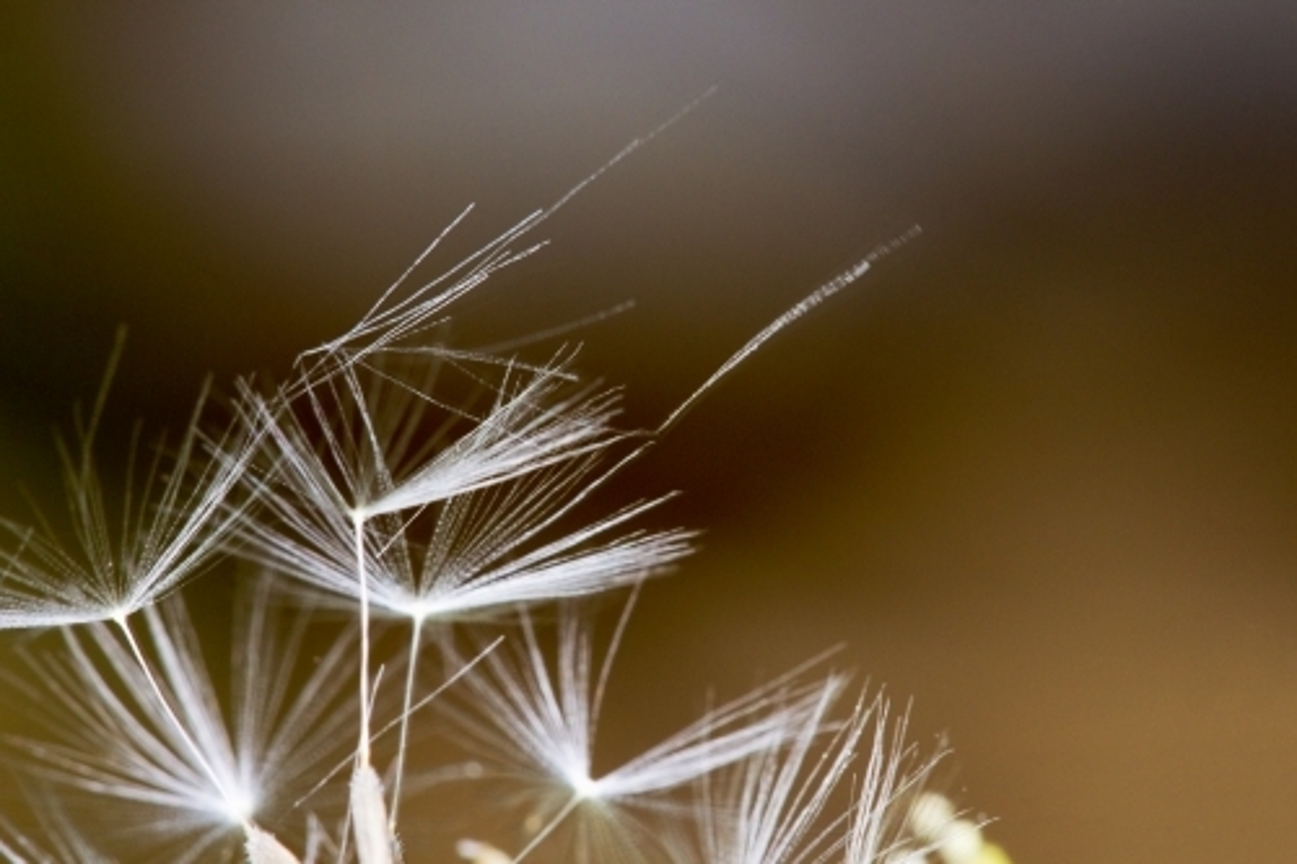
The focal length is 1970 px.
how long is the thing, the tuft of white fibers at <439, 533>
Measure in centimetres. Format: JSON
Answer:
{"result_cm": 1.3}
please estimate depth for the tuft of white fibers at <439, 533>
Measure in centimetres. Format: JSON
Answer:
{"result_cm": 5.8}
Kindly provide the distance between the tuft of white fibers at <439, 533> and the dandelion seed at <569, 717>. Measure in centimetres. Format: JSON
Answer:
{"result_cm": 0.7}
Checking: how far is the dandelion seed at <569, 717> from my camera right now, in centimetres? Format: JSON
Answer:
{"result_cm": 6.0}
